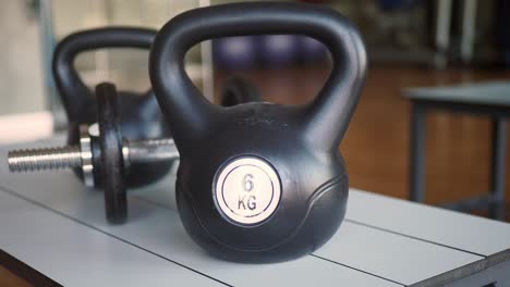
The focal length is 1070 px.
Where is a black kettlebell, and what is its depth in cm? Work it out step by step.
Position in the image: (129, 101)
Edge pixels: (79, 32), (152, 182)
Size in pixels = sqrt((152 - 79)^2 + (182 - 32)^2) = 167 px
Physical size: about 23.1 cm
Depth = focal length * physical size / size in pixels = 1070 * 23.1 / 167 = 148.0 cm
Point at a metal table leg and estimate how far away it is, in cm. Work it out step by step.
Position in the image: (498, 170)
Edge pixels: (497, 219), (499, 117)
Size in pixels = sqrt((499 - 497)^2 + (219 - 117)^2) = 102 px
Physical size: about 31.0 cm
Depth = focal length * physical size / size in pixels = 1070 * 31.0 / 102 = 325.2 cm
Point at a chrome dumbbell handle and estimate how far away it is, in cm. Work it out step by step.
Position in the image: (86, 157)
Edge pixels: (8, 161), (175, 150)
Size in pixels = sqrt((175 - 8)^2 + (161 - 150)^2) = 167 px
Physical size: about 20.7 cm
Depth = focal length * physical size / size in pixels = 1070 * 20.7 / 167 = 132.6 cm
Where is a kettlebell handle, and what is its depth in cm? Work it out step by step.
Position in the image: (86, 44)
Edge pixels: (58, 87), (133, 27)
Size in pixels = sqrt((133 - 58)^2 + (87 - 27)^2) = 96 px
Physical size: about 13.5 cm
Depth = focal length * physical size / size in pixels = 1070 * 13.5 / 96 = 150.5 cm
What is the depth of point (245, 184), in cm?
116.7
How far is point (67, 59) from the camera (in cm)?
151.2
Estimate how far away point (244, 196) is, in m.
1.169
